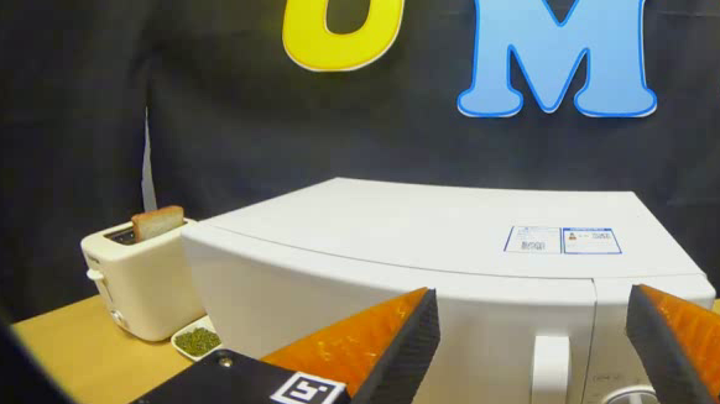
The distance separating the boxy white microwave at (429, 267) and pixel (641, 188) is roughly 0.487 metres.
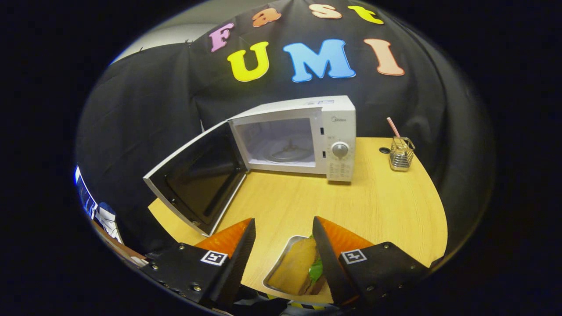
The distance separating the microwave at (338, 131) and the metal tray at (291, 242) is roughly 0.300 metres.
